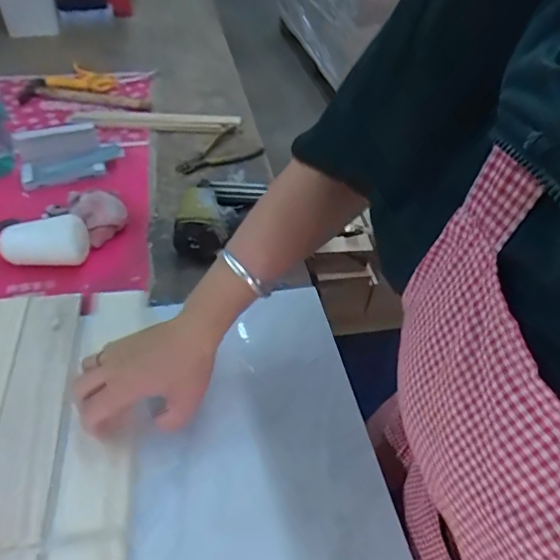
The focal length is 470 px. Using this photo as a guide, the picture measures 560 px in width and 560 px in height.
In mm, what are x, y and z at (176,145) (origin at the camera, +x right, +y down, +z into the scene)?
(-181, -235, 825)

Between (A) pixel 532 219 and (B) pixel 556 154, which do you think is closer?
(B) pixel 556 154

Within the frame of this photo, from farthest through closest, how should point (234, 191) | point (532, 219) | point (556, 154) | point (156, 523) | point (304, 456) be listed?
point (234, 191)
point (304, 456)
point (156, 523)
point (532, 219)
point (556, 154)

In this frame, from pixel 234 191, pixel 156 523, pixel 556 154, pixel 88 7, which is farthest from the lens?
pixel 88 7

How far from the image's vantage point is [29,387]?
1.596 ft

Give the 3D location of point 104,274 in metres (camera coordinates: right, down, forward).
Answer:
(-0.231, -0.008, 0.622)

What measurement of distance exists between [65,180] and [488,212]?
0.703m

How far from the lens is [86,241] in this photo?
650 mm

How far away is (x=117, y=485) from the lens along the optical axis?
411 millimetres

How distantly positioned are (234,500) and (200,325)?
6.26 inches

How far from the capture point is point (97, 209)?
0.652 m

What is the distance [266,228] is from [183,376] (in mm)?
151

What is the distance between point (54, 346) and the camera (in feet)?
1.719

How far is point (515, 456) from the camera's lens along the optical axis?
17.7 centimetres

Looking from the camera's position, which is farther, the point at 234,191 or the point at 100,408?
the point at 234,191

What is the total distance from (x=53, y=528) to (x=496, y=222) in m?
0.416

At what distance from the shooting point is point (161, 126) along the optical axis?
0.875m

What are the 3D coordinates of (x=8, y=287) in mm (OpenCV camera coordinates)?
(-351, 9, 612)

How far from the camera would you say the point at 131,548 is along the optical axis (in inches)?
15.23

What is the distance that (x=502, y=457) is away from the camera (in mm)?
181

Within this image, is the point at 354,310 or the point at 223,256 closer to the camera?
the point at 223,256

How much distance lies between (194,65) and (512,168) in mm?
975
